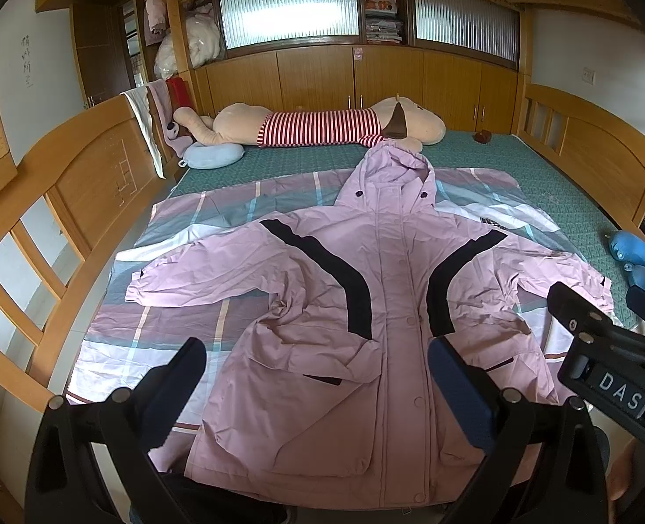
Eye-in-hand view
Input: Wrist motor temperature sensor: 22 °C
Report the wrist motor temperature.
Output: 22 °C
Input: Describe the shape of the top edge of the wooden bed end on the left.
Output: It is a curved, arched edge that slopes down toward the lower left.
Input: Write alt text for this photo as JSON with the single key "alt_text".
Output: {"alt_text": "A pink hooded jacket with black trim laid flat on a bed, with a long plush toy behind it and black grippers in the foreground."}
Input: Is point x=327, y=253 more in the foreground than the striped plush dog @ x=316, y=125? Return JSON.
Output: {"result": true}
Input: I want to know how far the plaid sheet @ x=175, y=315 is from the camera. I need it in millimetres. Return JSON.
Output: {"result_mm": 513}
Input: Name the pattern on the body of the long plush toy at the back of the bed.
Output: Red and white stripes
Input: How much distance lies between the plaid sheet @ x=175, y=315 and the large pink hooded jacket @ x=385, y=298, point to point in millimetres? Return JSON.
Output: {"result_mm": 440}
